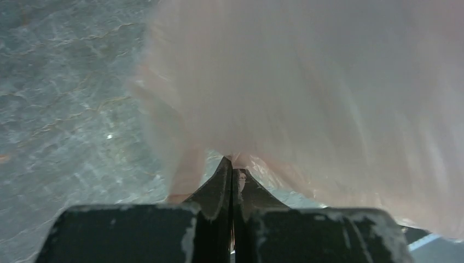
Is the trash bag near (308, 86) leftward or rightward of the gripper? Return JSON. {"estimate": "right"}
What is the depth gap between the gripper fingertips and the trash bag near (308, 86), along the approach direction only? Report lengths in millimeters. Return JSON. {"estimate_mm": 121}
